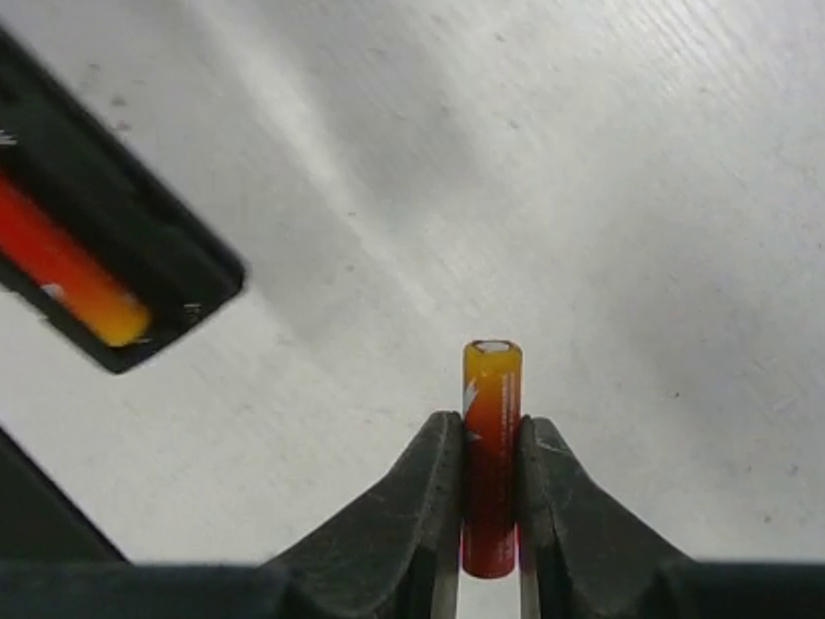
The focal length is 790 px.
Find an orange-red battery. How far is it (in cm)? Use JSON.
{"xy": [493, 361], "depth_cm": 13.4}
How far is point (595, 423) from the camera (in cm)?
24.2
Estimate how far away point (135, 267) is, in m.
0.138
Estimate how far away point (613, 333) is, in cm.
23.3
